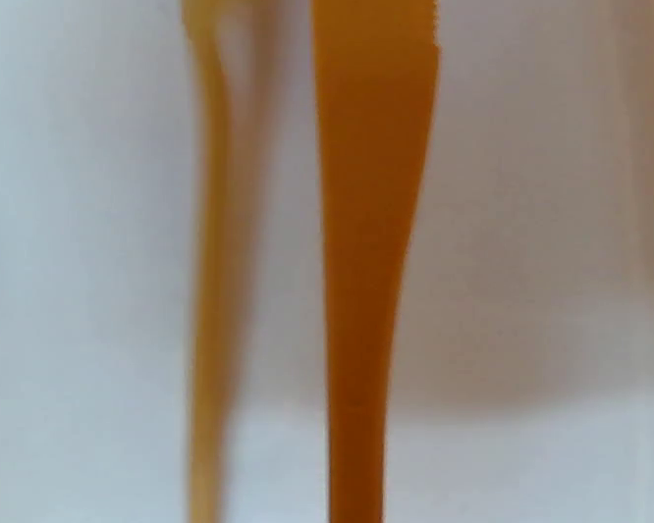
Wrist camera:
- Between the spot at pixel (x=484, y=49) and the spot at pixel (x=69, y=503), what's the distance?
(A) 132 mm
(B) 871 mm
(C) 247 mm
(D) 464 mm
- (A) 132 mm
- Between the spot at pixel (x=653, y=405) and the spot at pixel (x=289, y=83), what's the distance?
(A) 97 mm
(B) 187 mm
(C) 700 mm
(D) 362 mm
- (A) 97 mm
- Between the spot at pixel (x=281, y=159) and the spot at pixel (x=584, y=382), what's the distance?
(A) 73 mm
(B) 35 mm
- (A) 73 mm
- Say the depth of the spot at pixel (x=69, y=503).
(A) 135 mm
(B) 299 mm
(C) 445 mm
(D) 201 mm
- (A) 135 mm
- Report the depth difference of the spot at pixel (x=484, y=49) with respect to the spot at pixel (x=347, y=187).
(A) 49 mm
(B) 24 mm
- (A) 49 mm
